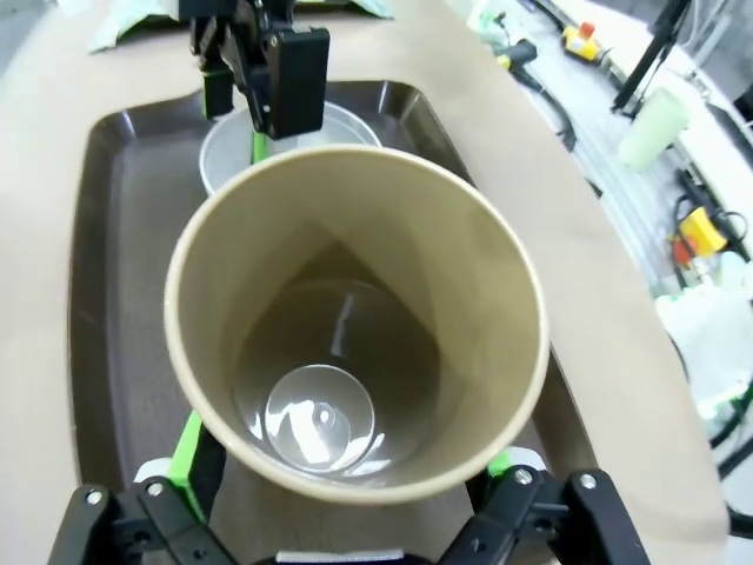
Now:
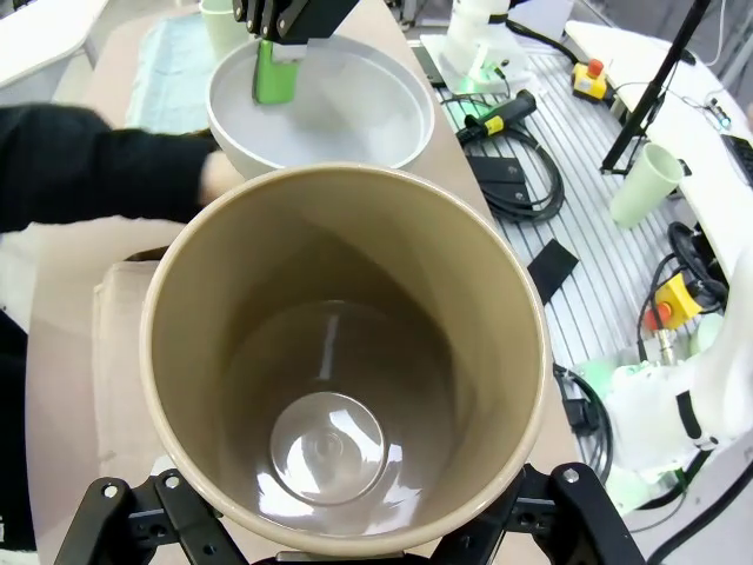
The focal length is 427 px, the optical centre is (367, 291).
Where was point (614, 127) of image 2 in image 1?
[607, 84]
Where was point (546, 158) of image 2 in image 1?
[552, 100]
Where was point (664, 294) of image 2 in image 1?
[688, 228]
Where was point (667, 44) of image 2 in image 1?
[644, 24]
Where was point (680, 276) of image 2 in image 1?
[701, 209]
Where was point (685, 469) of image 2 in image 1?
[741, 397]
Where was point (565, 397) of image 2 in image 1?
hidden
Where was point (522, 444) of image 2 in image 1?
on the gripper
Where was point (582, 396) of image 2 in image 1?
hidden
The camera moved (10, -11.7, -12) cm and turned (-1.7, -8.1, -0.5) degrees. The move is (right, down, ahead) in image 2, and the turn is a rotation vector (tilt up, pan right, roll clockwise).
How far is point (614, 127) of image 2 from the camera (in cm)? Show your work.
Same point in image 1: (607, 84)
Lens distortion: too large to triangulate
Depth ≈ 83.0 cm
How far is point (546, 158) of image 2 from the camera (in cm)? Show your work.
Same point in image 1: (552, 100)
Lens distortion: too large to triangulate
Depth ≈ 75.0 cm
